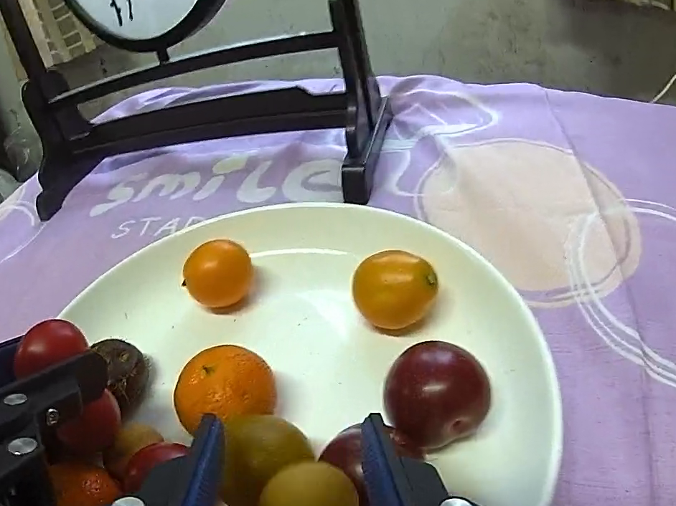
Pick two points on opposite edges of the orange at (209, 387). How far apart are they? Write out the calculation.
Real span ≈ 4.3 cm
Edge pixels: (174, 397), (271, 372)
Span in the image = √((271 - 174)² + (397 - 372)²) = 100 px
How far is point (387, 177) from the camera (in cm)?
31.6
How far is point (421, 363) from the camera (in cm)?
15.4
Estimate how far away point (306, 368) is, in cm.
21.1
